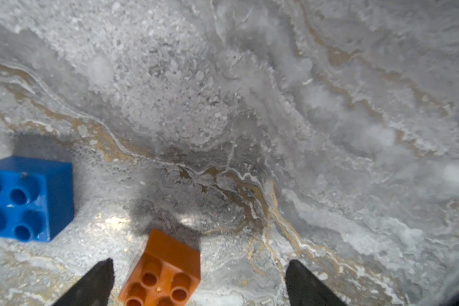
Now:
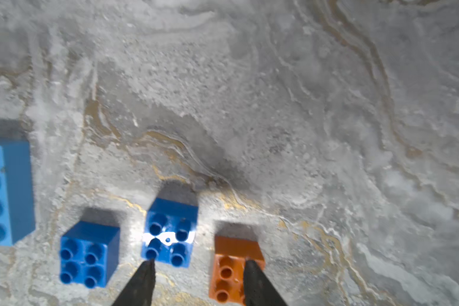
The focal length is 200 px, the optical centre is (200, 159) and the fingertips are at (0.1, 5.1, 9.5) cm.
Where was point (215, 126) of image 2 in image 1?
[67, 43]
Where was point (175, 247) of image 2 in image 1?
[25, 216]
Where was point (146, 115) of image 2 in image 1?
out of view
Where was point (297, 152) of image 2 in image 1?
[187, 71]
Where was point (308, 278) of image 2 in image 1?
[228, 241]
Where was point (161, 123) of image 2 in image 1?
out of view
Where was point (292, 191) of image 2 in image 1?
[190, 128]
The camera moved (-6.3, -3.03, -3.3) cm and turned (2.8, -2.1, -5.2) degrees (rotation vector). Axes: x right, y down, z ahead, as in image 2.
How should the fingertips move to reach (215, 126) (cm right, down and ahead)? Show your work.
Same point in image 1: (67, 43)
Lens distortion: small
With the camera's turn undone = (67, 43) rotated by (-2.8, 2.1, 5.2) degrees = (91, 47)
Disparity in x = 91 - 215 = -124 px
Pixels from centre = 91 - 200 = -109 px
Depth = (focal length × move right - pixels from centre × move ahead) / disparity = (200 × (-6.3) - (-109) × (-3.3)) / (-124) = (-1260 - 359.7) / (-124) = -1619.7 / (-124) = 13.1 cm
Right of the camera ≈ 1.0 cm
Down from the camera ≈ -2.0 cm
Offset = (right, down, depth) - fingertips = (1.0, -2.0, 13.1) - (0.1, 5.1, 9.5) = (0.9, -7.1, 3.6) cm
If I closed now, would that point be between the fingertips? no
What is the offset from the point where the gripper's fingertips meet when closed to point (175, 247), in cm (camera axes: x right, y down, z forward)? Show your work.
Same point in image 1: (25, 216)
Lens distortion: small
With the camera's turn undone = (25, 216) rotated by (-2.8, 2.1, 5.2) degrees = (31, 209)
Disparity in x = 31 - 175 = -144 px
Pixels from centre = 31 - 200 = -169 px
Depth = (focal length × move right - pixels from centre × move ahead) / disparity = (200 × (-6.3) - (-169) × (-3.3)) / (-144) = (-1260 - 557.7) / (-144) = -1817.7 / (-144) = 12.6 cm
Right of the camera ≈ -1.5 cm
Down from the camera ≈ 5.1 cm
Offset = (right, down, depth) - fingertips = (-1.5, 5.1, 12.6) - (0.1, 5.1, 9.5) = (-1.6, 0.0, 3.1) cm
If I closed now, would that point be between the fingertips? no
